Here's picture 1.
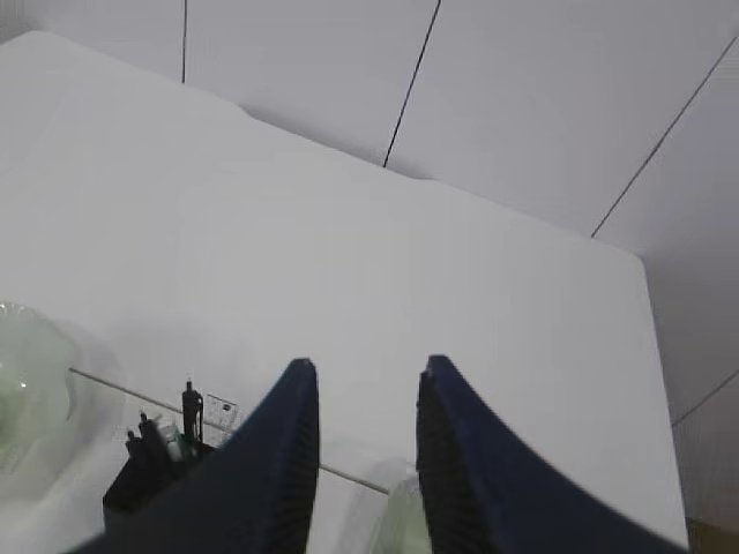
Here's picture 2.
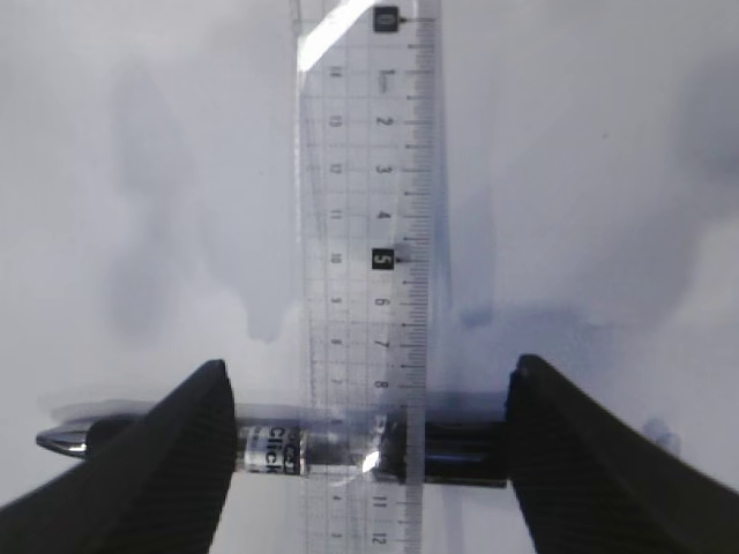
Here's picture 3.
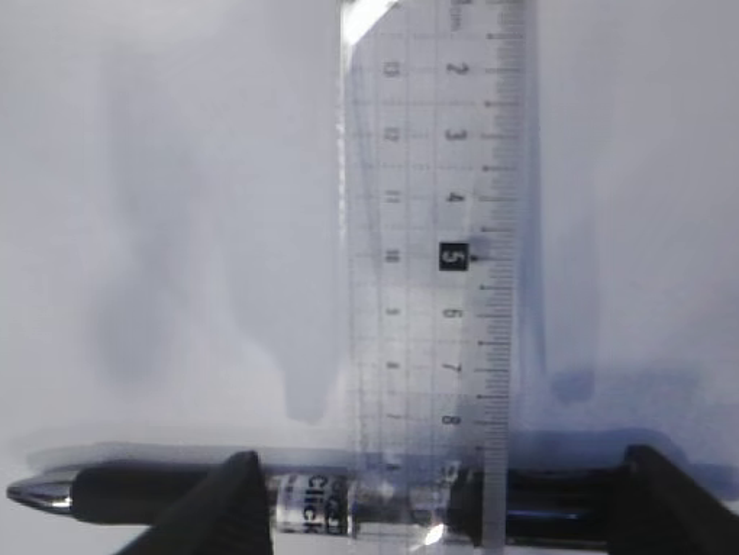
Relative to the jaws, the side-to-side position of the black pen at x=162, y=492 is 54 millimetres left.
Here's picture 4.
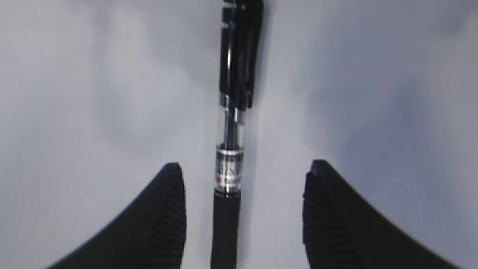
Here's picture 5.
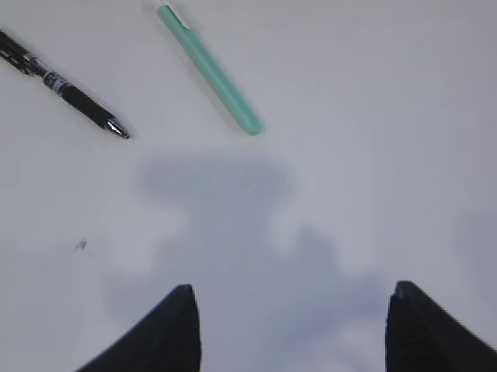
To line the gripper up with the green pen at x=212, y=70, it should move 49 millimetres left and 27 millimetres up.
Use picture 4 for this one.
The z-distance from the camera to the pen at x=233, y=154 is 169 millimetres.
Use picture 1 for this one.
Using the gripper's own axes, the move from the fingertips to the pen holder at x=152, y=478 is 169 millimetres left, 281 millimetres down and 249 millimetres forward.
